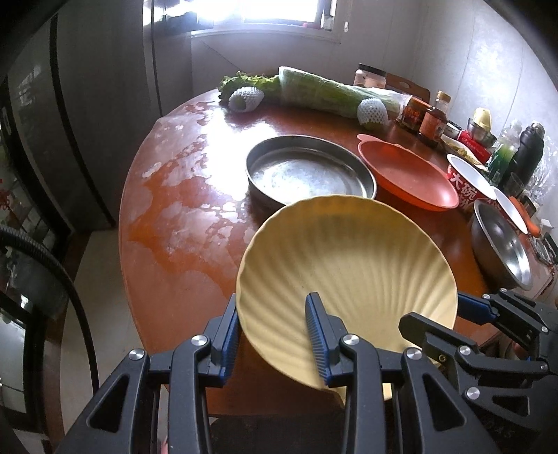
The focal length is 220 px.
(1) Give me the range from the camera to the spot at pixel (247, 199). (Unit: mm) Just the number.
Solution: 197
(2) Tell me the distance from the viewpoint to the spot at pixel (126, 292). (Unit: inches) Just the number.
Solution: 5.1
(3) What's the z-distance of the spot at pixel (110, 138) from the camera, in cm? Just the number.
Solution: 62.4
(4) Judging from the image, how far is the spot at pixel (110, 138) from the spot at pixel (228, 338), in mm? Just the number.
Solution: 1006
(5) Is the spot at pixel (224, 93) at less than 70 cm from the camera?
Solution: yes
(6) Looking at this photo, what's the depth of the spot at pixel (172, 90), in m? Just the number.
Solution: 0.721
